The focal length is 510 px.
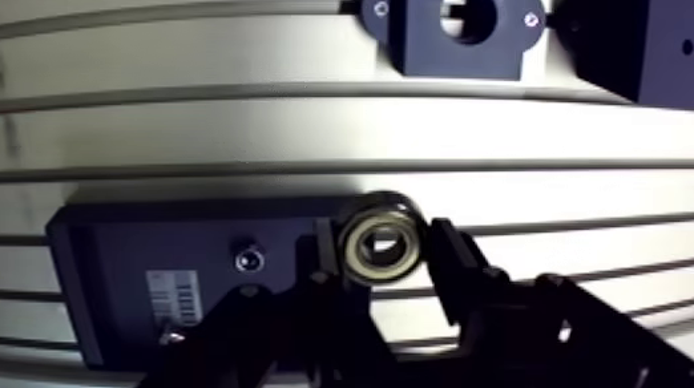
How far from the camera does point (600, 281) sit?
400 mm

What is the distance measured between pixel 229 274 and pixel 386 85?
0.534ft

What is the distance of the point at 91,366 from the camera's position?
32.9 centimetres

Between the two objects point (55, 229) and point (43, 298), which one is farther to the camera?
point (43, 298)

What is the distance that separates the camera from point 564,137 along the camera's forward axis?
337 millimetres

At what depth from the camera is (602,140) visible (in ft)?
1.124

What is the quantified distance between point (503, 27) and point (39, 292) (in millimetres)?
378

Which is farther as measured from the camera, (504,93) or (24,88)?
(504,93)

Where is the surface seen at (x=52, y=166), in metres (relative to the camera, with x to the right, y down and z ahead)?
(-0.193, -0.018, 0.296)

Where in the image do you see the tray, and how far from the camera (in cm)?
(112, 266), 32.5 cm

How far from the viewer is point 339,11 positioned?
0.967ft

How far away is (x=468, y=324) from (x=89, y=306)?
281mm

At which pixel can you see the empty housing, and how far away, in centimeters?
(418,1), 26.5 centimeters

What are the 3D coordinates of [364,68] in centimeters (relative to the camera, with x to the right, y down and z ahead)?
(1.1, -7.5, 30.1)

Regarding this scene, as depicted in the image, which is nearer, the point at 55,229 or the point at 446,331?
the point at 55,229

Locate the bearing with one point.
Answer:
[380,242]

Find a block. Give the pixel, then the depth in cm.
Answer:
(644, 32), 24.3 cm

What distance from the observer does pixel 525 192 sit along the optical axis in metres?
0.351

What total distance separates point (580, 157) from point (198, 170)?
268 mm

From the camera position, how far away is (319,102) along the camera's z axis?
306 mm

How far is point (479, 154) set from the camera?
0.333 m
